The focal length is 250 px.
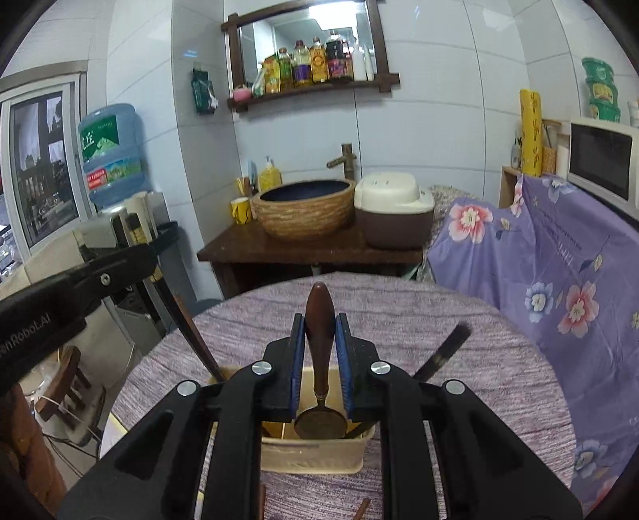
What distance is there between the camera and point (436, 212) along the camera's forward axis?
73.7 cm

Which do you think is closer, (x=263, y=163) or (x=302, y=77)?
(x=302, y=77)

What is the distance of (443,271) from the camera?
0.647 meters

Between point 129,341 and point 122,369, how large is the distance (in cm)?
15.6

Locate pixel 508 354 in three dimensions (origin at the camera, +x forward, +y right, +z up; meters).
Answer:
(0.305, 0.323, -0.163)

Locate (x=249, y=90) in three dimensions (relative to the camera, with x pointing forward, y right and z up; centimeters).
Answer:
(86.9, -30.9, 74.9)

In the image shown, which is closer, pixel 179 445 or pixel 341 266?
pixel 179 445

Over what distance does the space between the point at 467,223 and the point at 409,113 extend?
58.7cm

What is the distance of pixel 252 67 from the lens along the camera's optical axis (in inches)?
35.09

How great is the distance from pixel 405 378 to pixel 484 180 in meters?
1.213

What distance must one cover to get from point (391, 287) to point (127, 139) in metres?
1.023

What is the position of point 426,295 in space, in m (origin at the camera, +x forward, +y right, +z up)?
(0.487, 0.228, -0.076)

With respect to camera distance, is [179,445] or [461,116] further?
[461,116]

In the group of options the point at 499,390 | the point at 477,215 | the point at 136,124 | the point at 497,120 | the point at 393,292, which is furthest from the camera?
the point at 497,120

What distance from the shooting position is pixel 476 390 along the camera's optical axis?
0.275 m

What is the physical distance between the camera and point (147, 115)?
2.218ft

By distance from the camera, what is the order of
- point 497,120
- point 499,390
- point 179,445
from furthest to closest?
point 497,120
point 499,390
point 179,445

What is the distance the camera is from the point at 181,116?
0.699m

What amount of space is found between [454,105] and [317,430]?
46.73 inches

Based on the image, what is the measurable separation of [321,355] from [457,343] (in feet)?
0.222

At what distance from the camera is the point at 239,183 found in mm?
1124

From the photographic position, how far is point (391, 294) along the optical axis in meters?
0.510

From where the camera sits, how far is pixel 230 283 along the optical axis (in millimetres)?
921
